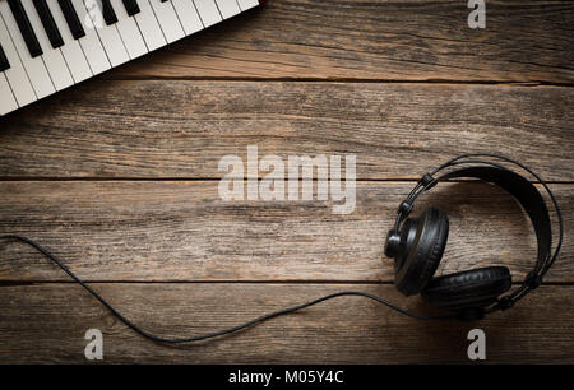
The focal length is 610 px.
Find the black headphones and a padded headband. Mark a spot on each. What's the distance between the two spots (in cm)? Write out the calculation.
Black headphones: pixel (434, 235), depth ~ 63.0 cm
Padded headband: pixel (518, 194), depth ~ 72.9 cm
Difference in the image plane ~ 13.2 cm
Depth difference = 72.9 - 63.0 = 9.9 cm
Distance = sqrt(difference in the image plane**2 + depth difference**2) = sqrt(13.2**2 + 9.9**2) = 16.5 cm
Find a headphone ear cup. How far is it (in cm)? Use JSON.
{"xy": [468, 288], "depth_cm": 63.5}
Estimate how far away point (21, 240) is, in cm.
74.0
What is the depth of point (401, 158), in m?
0.752
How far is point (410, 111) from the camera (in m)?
0.754
